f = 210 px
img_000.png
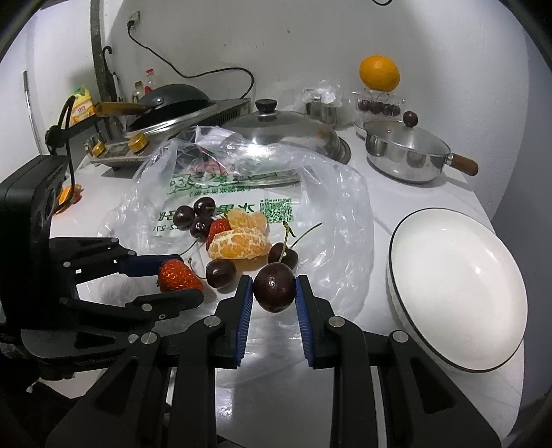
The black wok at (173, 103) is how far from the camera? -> The black wok at (173, 103) sits about 47.0 centimeters away.
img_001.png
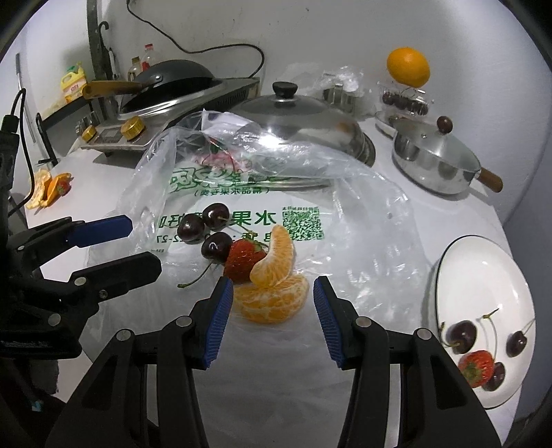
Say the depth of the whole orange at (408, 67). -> I'd say 25.5 centimeters.
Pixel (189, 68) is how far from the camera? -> 41.6 centimeters from the camera.
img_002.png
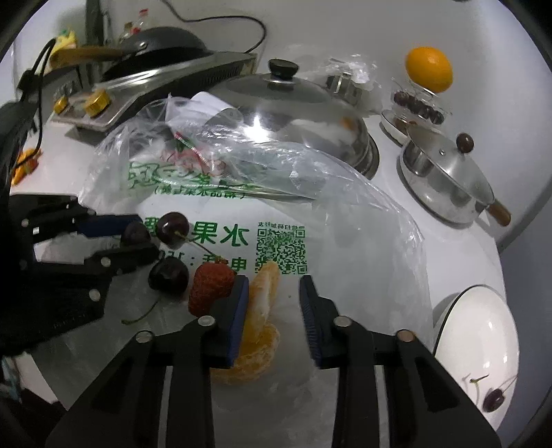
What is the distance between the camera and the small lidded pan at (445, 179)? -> 18.1 centimeters or so.
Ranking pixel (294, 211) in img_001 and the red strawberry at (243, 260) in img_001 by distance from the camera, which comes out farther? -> That's pixel (294, 211) in img_001.
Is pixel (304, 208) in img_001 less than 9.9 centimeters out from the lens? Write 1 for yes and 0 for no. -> 0
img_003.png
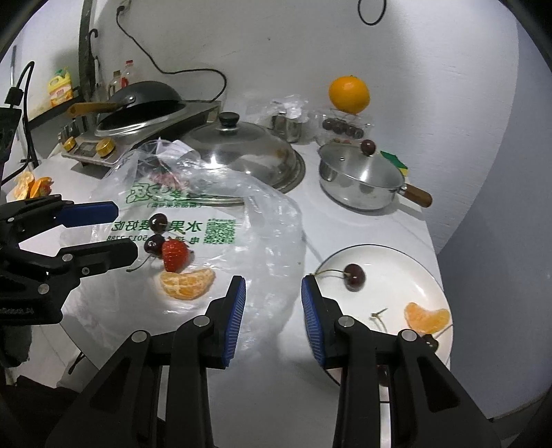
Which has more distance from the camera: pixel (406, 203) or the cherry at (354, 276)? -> That's pixel (406, 203).
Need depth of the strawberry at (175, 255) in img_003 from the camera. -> The strawberry at (175, 255) in img_003 sits about 21.9 centimeters away.
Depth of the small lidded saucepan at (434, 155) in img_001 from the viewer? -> It's about 21.3 centimeters away.
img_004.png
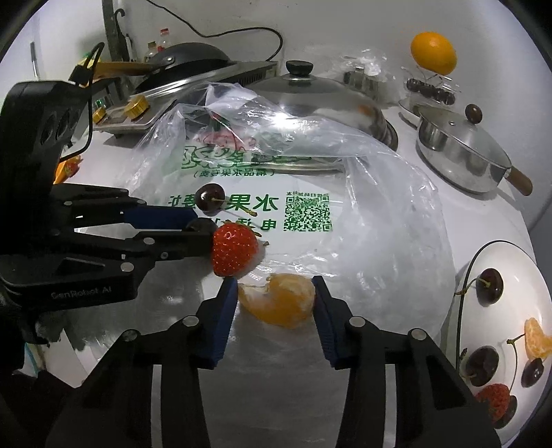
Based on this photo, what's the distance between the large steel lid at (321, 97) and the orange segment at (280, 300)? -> I'd say 25.9 centimeters.
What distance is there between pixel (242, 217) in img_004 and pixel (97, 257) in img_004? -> Roughly 12.8 centimeters.
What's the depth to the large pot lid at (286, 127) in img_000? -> That's 34.3 centimeters.
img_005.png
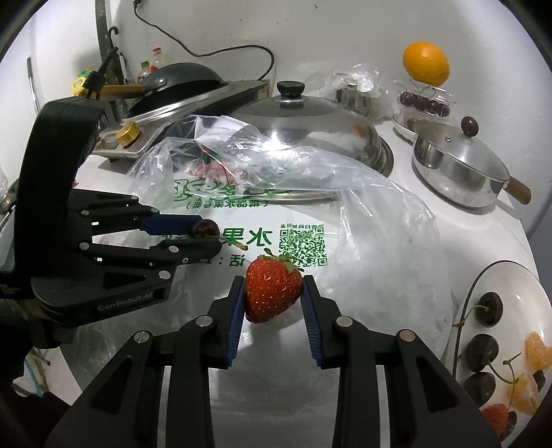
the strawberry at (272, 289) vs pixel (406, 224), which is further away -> That's pixel (406, 224).
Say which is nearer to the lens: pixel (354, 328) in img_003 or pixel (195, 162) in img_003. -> Pixel (354, 328) in img_003, by the look of it.
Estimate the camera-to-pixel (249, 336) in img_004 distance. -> Looks like 11.9 centimeters.
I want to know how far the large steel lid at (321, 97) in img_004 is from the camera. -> The camera is 24.3 centimeters from the large steel lid at (321, 97) in img_004.
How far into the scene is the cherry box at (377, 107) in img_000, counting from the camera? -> It's 38.4 centimeters away.
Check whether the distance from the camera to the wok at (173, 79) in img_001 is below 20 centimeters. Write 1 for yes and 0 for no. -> 0
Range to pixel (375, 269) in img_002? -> Estimated at 12.5 centimeters.
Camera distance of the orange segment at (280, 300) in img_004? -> About 10.7 centimeters from the camera.
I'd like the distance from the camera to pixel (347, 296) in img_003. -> About 21.7 centimeters.
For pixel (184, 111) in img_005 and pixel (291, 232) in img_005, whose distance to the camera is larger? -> Looks like pixel (184, 111) in img_005.
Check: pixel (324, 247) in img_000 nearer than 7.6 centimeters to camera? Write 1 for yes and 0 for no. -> 0
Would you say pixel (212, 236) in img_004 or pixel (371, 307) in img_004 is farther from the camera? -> That's pixel (212, 236) in img_004.
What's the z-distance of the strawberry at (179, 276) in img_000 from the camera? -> Roughly 15.2 centimeters from the viewpoint.
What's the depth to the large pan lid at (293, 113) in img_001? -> 29.0 centimeters.
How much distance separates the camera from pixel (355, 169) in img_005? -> Approximately 14.9 centimeters.
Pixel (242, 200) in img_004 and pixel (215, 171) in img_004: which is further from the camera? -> Pixel (215, 171) in img_004 sits farther back.
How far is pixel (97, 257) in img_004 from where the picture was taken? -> About 7.6 centimeters from the camera.
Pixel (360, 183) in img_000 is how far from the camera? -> It's 20.4 centimeters away.
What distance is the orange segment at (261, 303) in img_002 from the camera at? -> Estimated at 12.0 centimeters.
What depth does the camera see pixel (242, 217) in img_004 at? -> That's 18.8 centimeters.
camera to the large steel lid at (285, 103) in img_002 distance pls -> About 22.4 centimeters.
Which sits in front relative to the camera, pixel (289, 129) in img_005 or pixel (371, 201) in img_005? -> Pixel (371, 201) in img_005 is the nearer one.
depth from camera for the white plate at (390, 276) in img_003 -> About 23.5 centimeters from the camera.
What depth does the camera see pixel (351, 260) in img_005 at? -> 15.8 centimeters from the camera.
